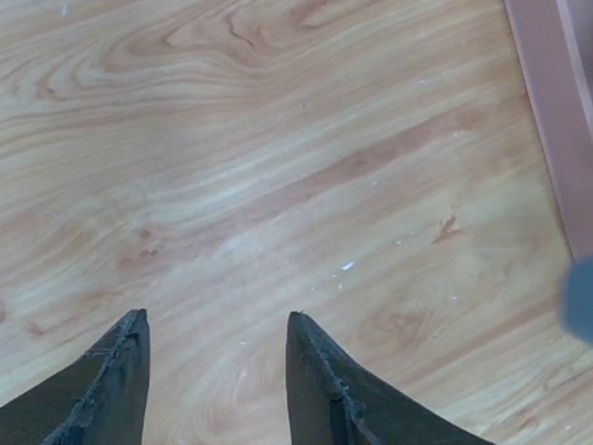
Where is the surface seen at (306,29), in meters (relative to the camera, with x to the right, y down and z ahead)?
(0.005, -0.116, 0.384)

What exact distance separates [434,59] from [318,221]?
0.134 metres

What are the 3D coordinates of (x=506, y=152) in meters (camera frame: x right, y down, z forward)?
(0.138, -0.046, 0.436)

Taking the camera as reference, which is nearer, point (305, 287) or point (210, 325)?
point (210, 325)

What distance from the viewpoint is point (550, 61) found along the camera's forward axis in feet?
1.393

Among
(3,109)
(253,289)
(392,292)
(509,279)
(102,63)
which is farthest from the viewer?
(509,279)

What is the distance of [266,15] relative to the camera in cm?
37.4

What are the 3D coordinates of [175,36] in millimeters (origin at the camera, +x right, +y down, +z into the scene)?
(-69, -106, 352)

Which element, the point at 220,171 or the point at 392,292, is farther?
the point at 392,292

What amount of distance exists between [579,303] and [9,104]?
1.021 feet

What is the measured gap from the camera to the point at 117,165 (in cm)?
33.6

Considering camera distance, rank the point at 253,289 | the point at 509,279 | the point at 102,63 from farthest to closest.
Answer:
the point at 509,279, the point at 253,289, the point at 102,63

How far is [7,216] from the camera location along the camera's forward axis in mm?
312

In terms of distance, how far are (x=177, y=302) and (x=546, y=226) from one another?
0.855 feet

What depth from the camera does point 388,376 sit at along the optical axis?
39.4cm

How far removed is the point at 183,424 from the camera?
13.47 inches

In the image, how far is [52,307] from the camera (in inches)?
12.53

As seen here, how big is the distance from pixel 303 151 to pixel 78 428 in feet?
1.026

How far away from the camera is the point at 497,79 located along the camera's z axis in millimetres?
436

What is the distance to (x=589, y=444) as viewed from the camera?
0.452 metres

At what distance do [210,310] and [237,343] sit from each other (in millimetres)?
25

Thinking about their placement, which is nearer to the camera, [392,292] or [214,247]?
[214,247]

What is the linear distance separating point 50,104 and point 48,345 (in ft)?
0.426
